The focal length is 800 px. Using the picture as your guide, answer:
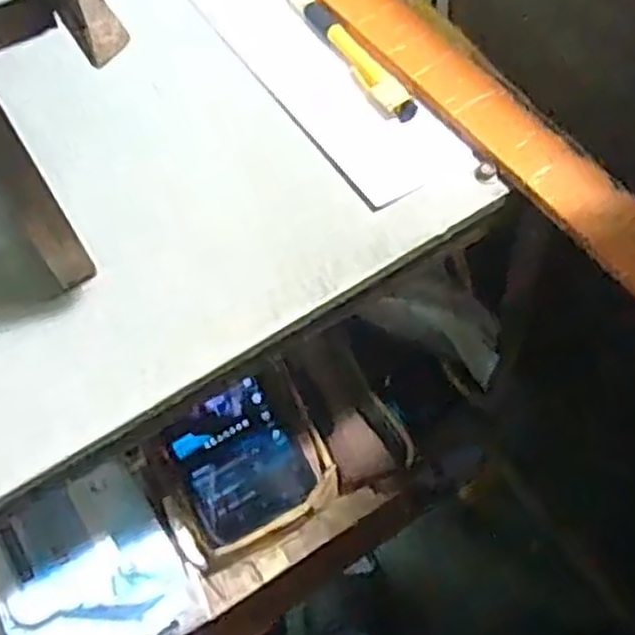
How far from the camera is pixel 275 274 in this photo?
1.200 ft

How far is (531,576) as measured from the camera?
1.970 feet

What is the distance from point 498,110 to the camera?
0.385 meters

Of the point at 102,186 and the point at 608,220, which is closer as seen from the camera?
the point at 608,220

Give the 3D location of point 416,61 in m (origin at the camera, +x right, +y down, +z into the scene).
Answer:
(0.051, -0.132, 0.403)

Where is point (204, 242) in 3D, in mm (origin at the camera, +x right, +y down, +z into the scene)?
(-53, -36, 380)

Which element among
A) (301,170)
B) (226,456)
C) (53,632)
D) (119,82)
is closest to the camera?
(301,170)

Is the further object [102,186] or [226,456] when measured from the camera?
[226,456]

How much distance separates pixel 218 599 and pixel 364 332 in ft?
0.668

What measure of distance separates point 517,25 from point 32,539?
1.363ft

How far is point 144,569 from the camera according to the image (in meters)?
0.503

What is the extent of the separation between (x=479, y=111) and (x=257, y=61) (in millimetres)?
127

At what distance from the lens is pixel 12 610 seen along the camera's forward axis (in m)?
0.461

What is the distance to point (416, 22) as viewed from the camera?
419mm

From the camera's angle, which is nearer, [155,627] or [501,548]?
[155,627]

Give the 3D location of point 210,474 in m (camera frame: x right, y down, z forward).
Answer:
(-0.069, 0.101, 0.533)

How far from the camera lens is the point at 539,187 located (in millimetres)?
361

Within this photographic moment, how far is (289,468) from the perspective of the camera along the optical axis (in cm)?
53.7

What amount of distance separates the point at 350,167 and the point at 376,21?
0.093 m

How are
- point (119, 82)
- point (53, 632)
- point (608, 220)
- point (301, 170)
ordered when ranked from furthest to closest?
1. point (53, 632)
2. point (119, 82)
3. point (301, 170)
4. point (608, 220)

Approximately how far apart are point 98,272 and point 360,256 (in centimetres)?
12.3

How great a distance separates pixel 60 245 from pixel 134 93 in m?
0.119

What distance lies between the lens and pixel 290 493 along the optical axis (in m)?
0.534
